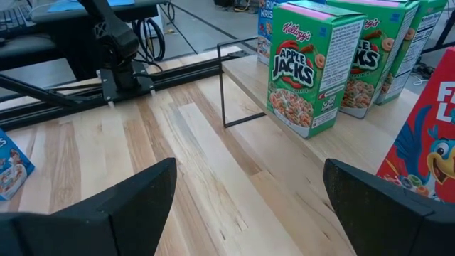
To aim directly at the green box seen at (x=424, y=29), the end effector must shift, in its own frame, up.
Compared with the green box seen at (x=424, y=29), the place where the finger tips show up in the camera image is lower.
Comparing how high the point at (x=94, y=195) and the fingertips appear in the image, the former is lower.
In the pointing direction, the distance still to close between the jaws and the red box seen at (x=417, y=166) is 0.050 meters.
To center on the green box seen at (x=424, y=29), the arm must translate right.
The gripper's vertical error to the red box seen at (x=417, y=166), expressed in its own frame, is 0.027 meters down.
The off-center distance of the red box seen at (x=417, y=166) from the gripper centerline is 0.125 meters to the right.
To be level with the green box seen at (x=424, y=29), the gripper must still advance 0.168 meters.
